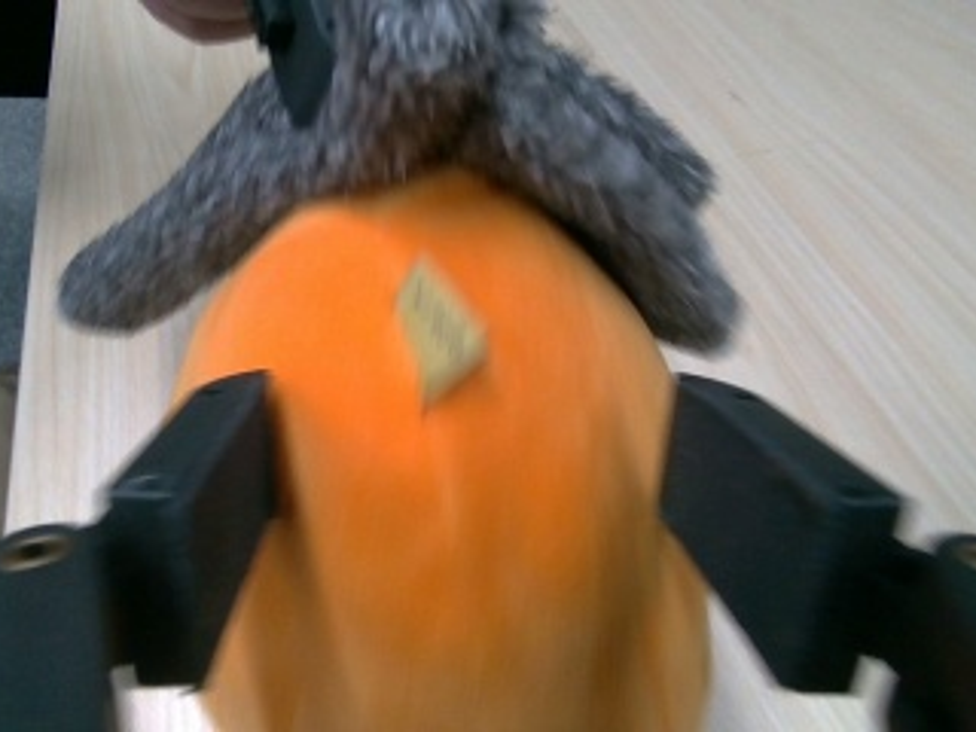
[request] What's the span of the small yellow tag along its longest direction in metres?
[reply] Probably 0.02 m.
